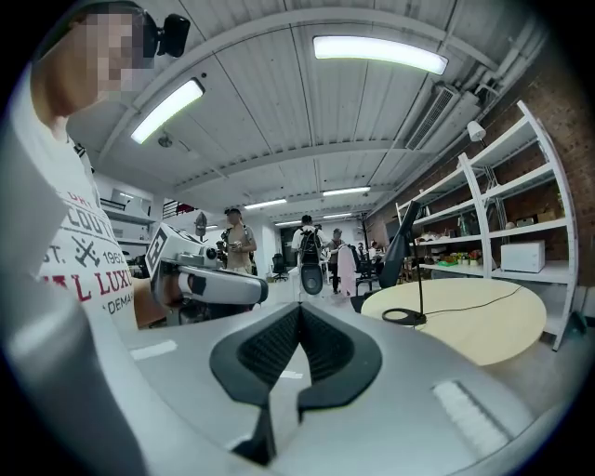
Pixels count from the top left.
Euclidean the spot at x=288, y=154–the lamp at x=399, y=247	7.7 ft.
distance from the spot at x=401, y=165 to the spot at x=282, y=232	15.2 ft.
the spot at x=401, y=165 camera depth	9.0 ft.
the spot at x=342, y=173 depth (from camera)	10.6 ft.
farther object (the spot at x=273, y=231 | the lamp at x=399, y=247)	The spot at x=273, y=231.
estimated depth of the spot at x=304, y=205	16.2 ft.
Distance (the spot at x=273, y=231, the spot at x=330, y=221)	7.9 ft.
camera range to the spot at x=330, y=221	16.6 ft.
